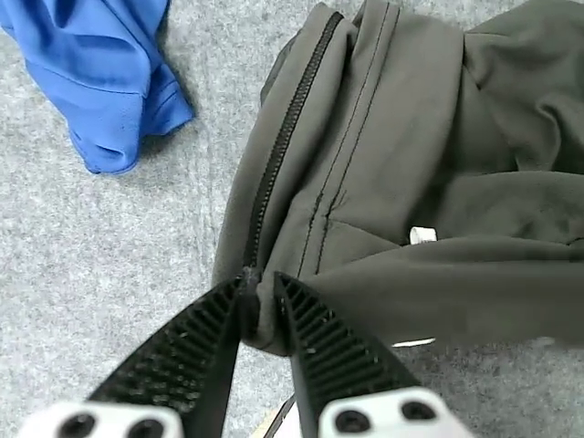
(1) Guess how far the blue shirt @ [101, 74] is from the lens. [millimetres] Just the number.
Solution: 241
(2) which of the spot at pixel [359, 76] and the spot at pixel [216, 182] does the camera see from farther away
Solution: spot at pixel [216, 182]
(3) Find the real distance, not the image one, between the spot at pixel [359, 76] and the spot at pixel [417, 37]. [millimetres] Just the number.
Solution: 36
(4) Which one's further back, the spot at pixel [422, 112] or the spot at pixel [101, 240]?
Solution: spot at pixel [101, 240]
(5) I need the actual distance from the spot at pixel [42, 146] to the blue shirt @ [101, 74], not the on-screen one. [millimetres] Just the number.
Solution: 86
